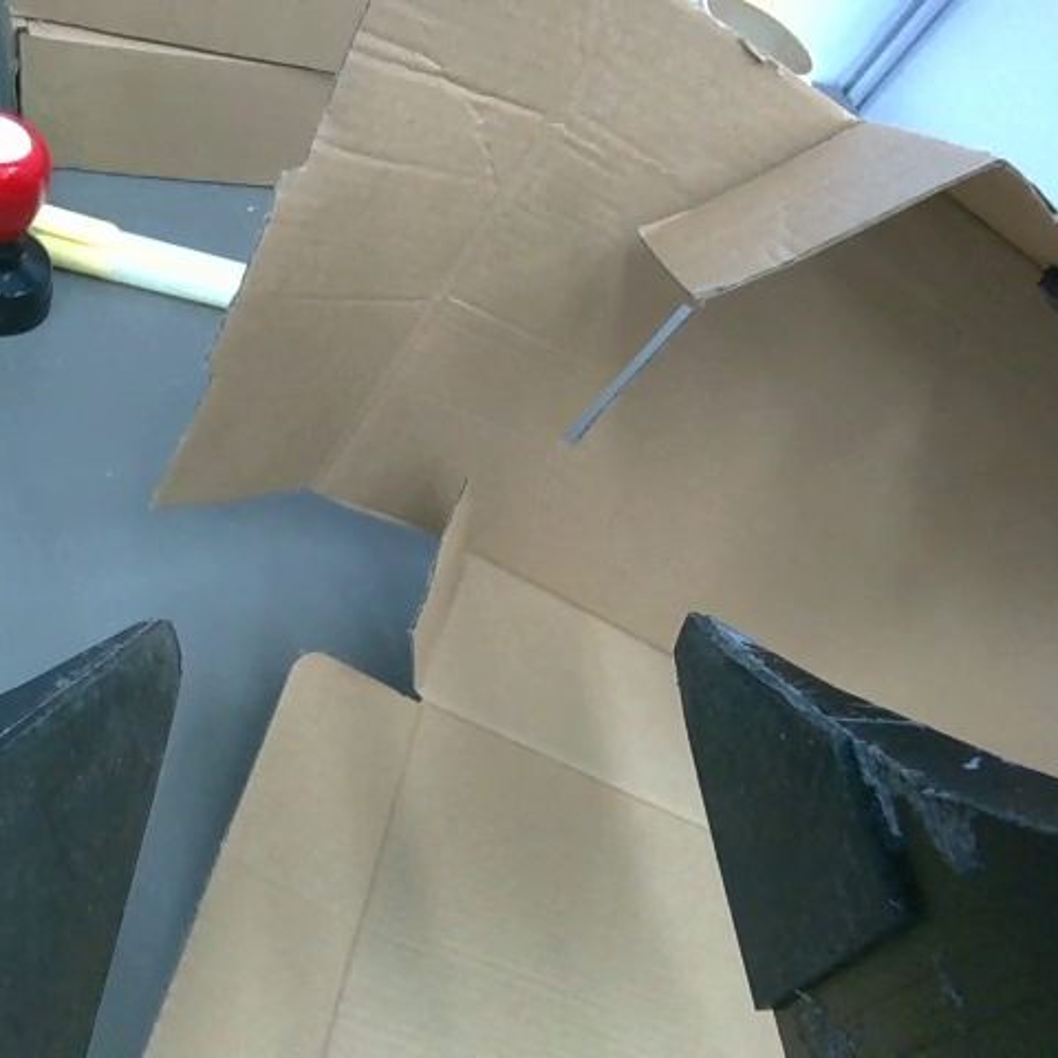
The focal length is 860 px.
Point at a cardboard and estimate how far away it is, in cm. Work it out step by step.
Pixel: (120, 104)
Edges: (155, 175), (176, 49)
Apparent span = sqrt((176 - 155)**2 + (175 - 49)**2) = 128 px
Actual span ~ 5.8 cm
Distance = focal length * actual span / apparent span = 860 * 5.8 / 128 = 39.0 cm
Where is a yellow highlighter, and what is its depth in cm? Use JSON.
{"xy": [84, 243], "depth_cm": 34.9}
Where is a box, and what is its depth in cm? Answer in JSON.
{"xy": [843, 452], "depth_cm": 25.9}
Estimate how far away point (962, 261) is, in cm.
21.0
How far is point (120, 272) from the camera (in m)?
0.356
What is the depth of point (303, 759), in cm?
27.7
